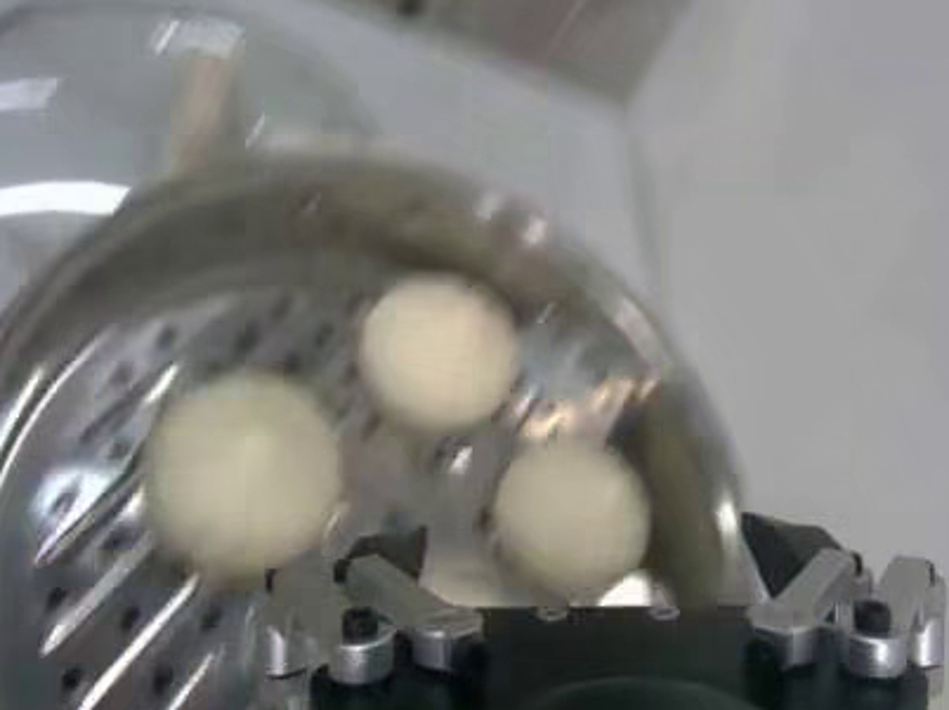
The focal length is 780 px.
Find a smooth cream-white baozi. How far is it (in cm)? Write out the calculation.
Position in the image: (241, 451)
Edge pixels: (243, 371), (243, 576)
Size in the image = 576 - 371 = 205 px
Actual size: about 7.5 cm
Depth = focal length * actual size / size in the image = 780 * 7.5 / 205 = 28.5 cm
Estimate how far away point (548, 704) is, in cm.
13.5
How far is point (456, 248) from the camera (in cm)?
37.6
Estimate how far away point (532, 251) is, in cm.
37.3
